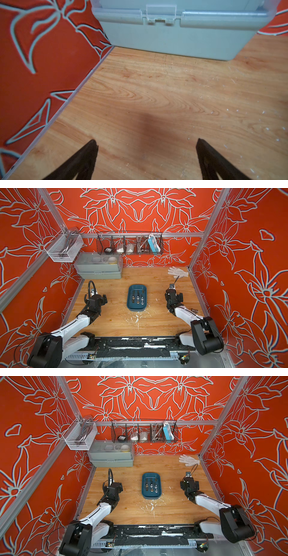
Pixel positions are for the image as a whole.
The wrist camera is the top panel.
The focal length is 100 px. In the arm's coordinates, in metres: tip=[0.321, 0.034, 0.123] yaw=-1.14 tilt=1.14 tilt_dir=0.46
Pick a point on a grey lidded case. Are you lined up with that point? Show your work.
Grey lidded case: at (179, 40)
Spot straight below the gripper: (150, 157)
Error right in the picture ≈ 0.087 m
Error up in the picture ≈ 0.233 m
Picture right, in the arm's axes = (cos(yaw), sin(yaw)) = (cos(-1.14), sin(-1.14)) = (0.418, -0.909)
Picture up, in the arm's axes = (-sin(yaw), cos(yaw)) = (0.909, 0.418)
Move = error right × picture right + error up × picture up = 0.087 × (0.418, -0.909) + 0.233 × (0.909, 0.418) = (0.248, 0.018) m
Goal = tip + move = (0.321, 0.034) + (0.248, 0.018) = (0.569, 0.052) m
Distance to move = √(0.248² + 0.018²) = 0.249 m
Lined up (within 0.02 m)? 0.249 ≥ 0.02, so no
